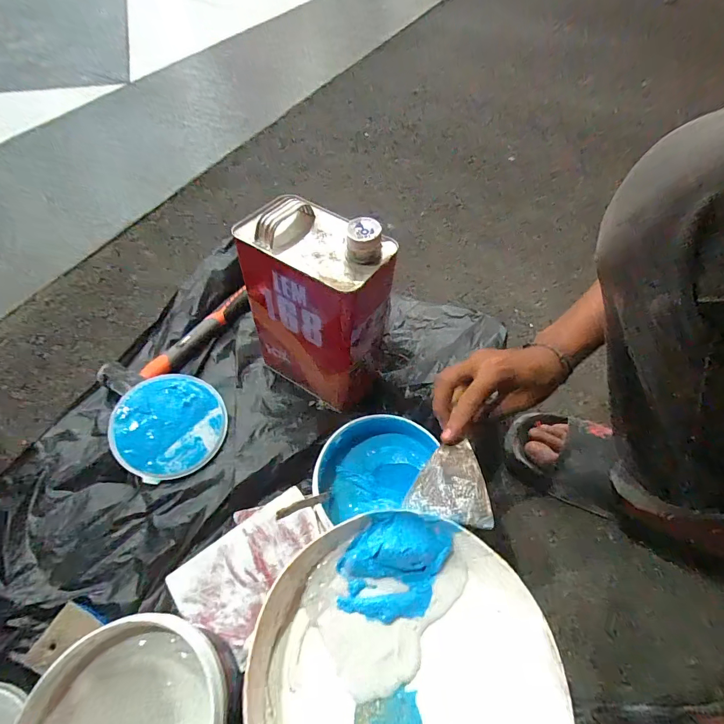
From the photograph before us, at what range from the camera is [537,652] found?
261mm

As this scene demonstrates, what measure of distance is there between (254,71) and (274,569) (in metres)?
1.384

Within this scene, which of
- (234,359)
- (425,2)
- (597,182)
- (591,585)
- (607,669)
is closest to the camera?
(607,669)

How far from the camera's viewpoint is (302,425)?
531 mm

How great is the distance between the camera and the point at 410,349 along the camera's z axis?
0.605 m

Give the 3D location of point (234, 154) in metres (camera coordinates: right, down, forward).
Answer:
(-0.299, -0.485, 0.900)

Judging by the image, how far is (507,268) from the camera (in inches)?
31.24

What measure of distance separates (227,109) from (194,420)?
0.888 meters

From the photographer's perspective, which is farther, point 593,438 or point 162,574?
point 593,438

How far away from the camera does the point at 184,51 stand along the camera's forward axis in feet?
6.445

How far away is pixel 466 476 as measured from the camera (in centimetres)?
34.5

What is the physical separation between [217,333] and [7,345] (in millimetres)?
319

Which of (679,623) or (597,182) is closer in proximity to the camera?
(679,623)

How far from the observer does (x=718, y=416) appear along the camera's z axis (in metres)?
0.294

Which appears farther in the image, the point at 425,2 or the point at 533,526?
the point at 425,2

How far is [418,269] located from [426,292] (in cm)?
6.0

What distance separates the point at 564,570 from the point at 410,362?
33.7 centimetres

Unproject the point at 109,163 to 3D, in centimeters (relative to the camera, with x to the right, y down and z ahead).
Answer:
(-58.6, -46.2, 89.4)

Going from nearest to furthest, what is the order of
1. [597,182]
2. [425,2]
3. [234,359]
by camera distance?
[234,359], [597,182], [425,2]

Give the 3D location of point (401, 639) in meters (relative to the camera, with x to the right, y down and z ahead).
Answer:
(0.029, 0.205, 0.284)

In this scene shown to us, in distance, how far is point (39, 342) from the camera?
1.977ft

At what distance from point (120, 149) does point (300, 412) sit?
804 millimetres

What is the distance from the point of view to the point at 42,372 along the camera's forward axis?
575 mm
